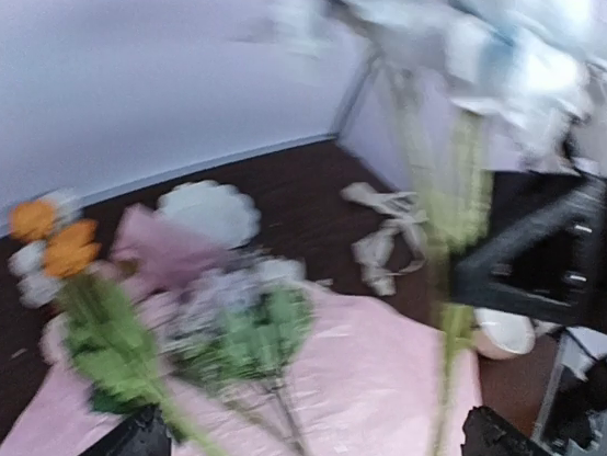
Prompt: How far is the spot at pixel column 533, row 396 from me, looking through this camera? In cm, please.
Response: 49.3 centimeters

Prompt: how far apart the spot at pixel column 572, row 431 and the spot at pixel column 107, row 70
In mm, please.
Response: 903 millimeters

